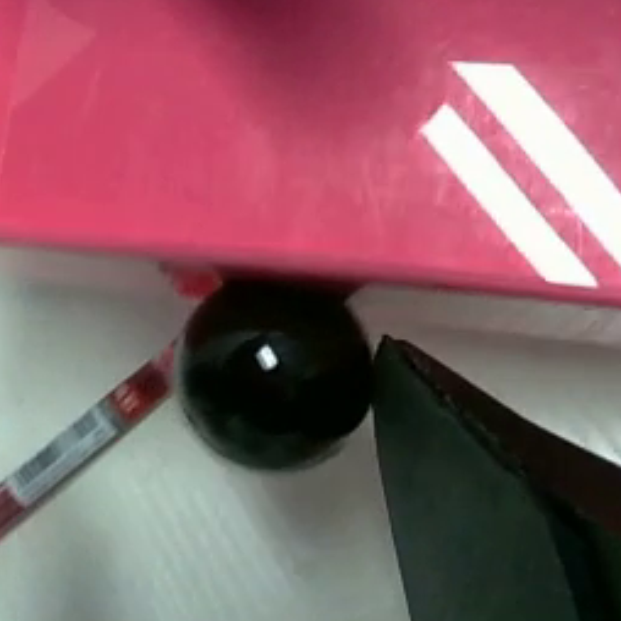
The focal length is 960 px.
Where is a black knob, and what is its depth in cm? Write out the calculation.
Pixel: (275, 377)
Endpoints: (177, 375), (370, 375)
Span in pixels = 370 − 177 = 193 px
True span ≈ 2.9 cm
Depth = focal length × true span / span in pixels = 960 × 2.9 / 193 = 14.4 cm
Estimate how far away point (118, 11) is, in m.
0.184
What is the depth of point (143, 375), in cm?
23.7
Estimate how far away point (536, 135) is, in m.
0.157
